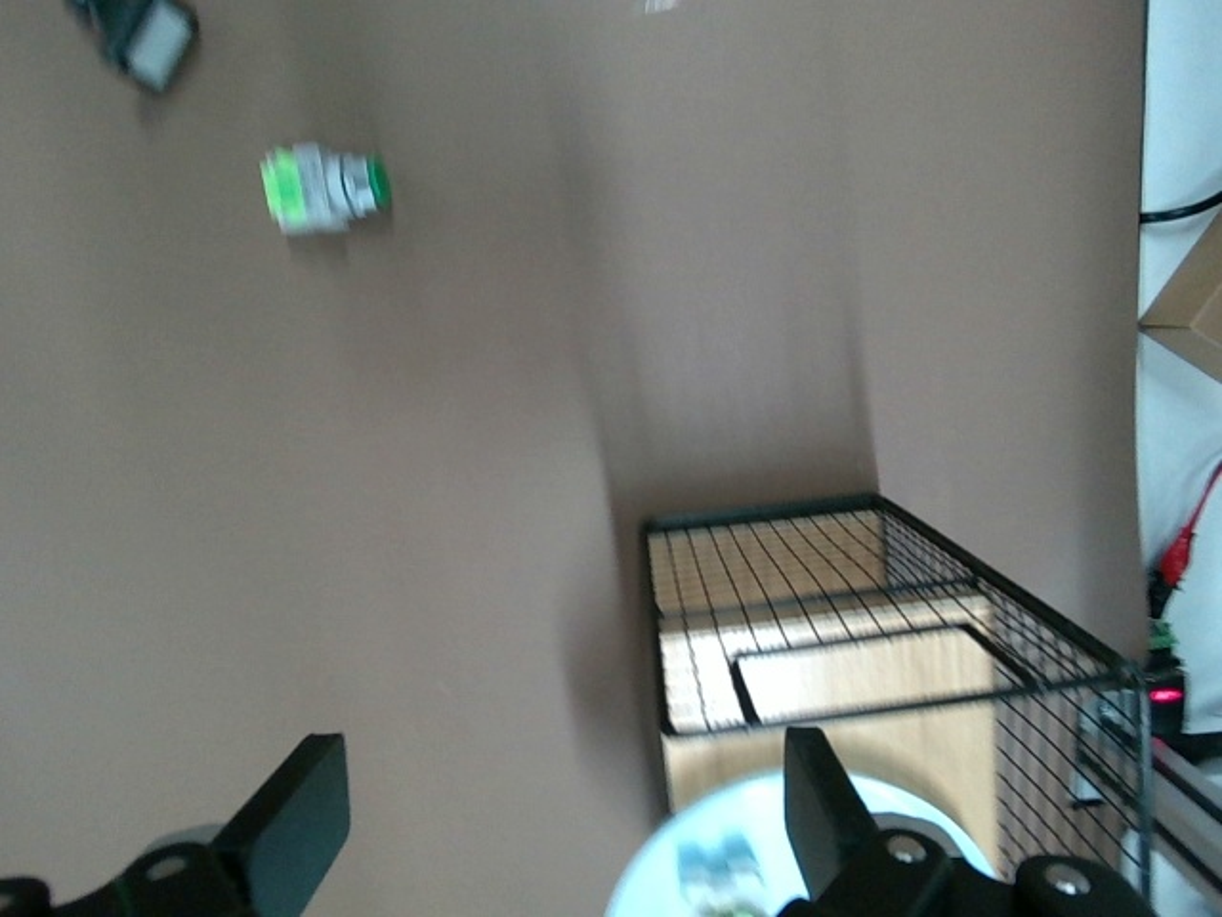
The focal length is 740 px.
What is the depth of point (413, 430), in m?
0.472
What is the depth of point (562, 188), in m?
0.443
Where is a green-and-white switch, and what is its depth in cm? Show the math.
Location: (321, 186)
Opposite edges: (266, 193), (387, 181)
Size in pixels = √((387 − 266)² + (193 − 181)²) = 122 px
Physical size ≈ 6.8 cm
Distance from the camera = focal length × physical size / size in pixels = 740 × 6.8 / 122 = 41.2 cm
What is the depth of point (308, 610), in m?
0.497
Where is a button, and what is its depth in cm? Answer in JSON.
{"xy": [722, 872], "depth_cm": 33.0}
